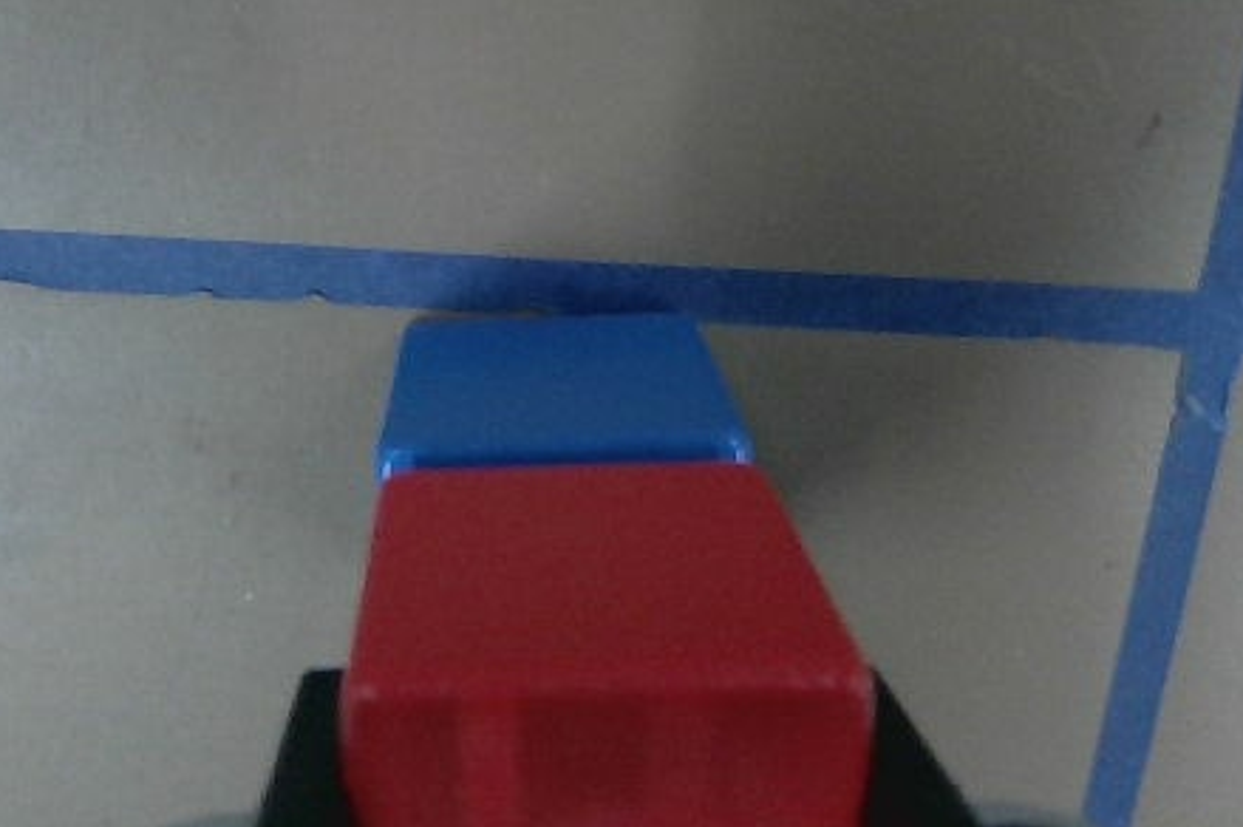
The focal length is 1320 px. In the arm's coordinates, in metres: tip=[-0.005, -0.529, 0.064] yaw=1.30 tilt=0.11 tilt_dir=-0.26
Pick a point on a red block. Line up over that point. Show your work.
Red block: at (607, 709)
Going straight down, the gripper lands at: (586, 737)
Error right in the image ≈ 0.000 m
Error up in the image ≈ 0.024 m
Image right, in the arm's axes = (cos(yaw), sin(yaw)) = (cos(1.30), sin(1.30)) = (0.267, 0.964)
Image up, in the arm's axes = (-sin(yaw), cos(yaw)) = (-0.964, 0.267)
Move = error right × image right + error up × image up = 0.000 × (0.267, 0.964) + 0.024 × (-0.964, 0.267) = (-0.023, 0.006) m
Target = tip + move = (-0.005, -0.529) + (-0.023, 0.006) = (-0.028, -0.523) m
Distance to move = √((-0.023)² + 0.006²) = 0.024 m
Lined up already (within 0.02 m)? 0.024 ≥ 0.02, so no
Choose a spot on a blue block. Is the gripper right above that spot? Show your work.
Blue block: at (593, 389)
Going straight down, the gripper lands at: (586, 737)
Error right in the image ≈ 0.003 m
Error up in the image ≈ 0.033 m
Image right, in the arm's axes = (cos(yaw), sin(yaw)) = (cos(1.30), sin(1.30)) = (0.267, 0.964)
Image up, in the arm's axes = (-sin(yaw), cos(yaw)) = (-0.964, 0.267)
Move = error right × image right + error up × image up = 0.003 × (0.267, 0.964) + 0.033 × (-0.964, 0.267) = (-0.031, 0.012) m
Target = tip + move = (-0.005, -0.529) + (-0.031, 0.012) = (-0.036, -0.517) m
Distance to move = √((-0.031)² + 0.012²) = 0.033 m
Lined up (within 0.02 m)? 0.033 ≥ 0.02, so no
